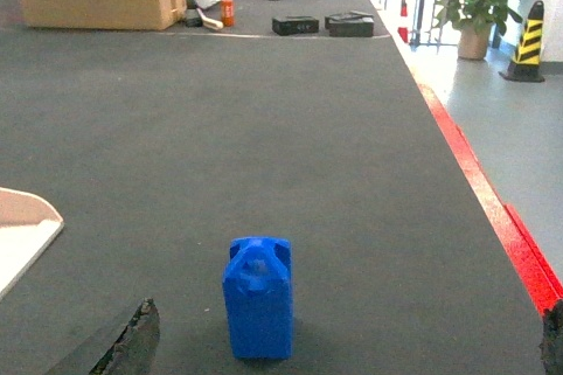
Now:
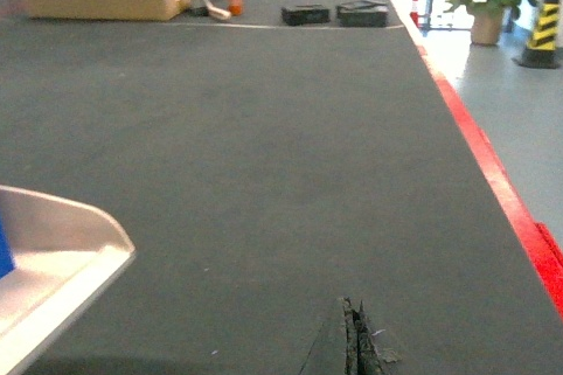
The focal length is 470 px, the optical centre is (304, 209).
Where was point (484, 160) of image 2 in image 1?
[460, 153]
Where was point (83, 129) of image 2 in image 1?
[82, 125]
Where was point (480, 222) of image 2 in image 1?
[453, 204]
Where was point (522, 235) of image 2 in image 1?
[491, 213]
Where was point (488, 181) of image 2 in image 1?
[463, 170]
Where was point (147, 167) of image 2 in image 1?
[143, 158]
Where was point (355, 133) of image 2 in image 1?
[340, 129]
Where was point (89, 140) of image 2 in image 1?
[88, 135]
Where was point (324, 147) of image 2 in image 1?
[310, 141]
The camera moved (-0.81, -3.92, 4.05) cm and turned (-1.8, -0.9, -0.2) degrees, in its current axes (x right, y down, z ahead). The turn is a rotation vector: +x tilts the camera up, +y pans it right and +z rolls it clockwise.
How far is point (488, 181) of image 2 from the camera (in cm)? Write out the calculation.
Match in image 1: (463, 170)
Lens distortion: small
With the camera's turn undone = (463, 170) rotated by (1.8, 0.9, 0.2) degrees = (472, 155)
Shift in y = 155 − 181 = -26 px
Pixels from centre = 155 − 209 = -54 px
Depth = (focal length × move down − pixels from centre × move ahead) / shift = (470 × (-3.92) − (-54) × 4.05) / (-26) = (-1842.4 − (-218.7)) / (-26) = -1623.7 / (-26) = 62.5 cm
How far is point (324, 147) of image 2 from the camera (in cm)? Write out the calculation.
Match in image 1: (310, 141)
Lens distortion: small
With the camera's turn undone = (310, 141) rotated by (1.8, 0.9, 0.2) degrees = (318, 126)
Shift in y = 126 − 147 = -21 px
Pixels from centre = 126 − 209 = -83 px
Depth = (focal length × move down − pixels from centre × move ahead) / shift = (470 × (-3.92) − (-83) × 4.05) / (-21) = (-1842.4 − (-336.15)) / (-21) = -1506.25 / (-21) = 71.7 cm
